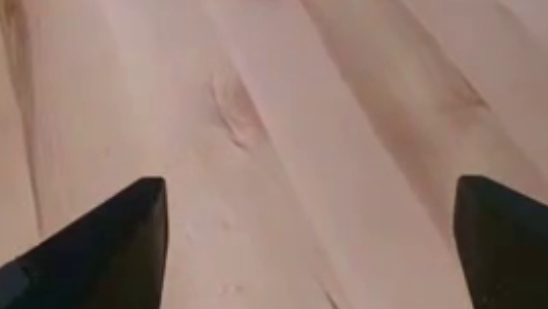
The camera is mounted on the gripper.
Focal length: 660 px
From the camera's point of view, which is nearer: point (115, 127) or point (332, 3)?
Point (115, 127).
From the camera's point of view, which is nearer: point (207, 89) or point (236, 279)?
Point (236, 279).
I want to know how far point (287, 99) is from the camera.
Approximately 27.9 cm.
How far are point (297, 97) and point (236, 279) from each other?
Approximately 8.8 cm.
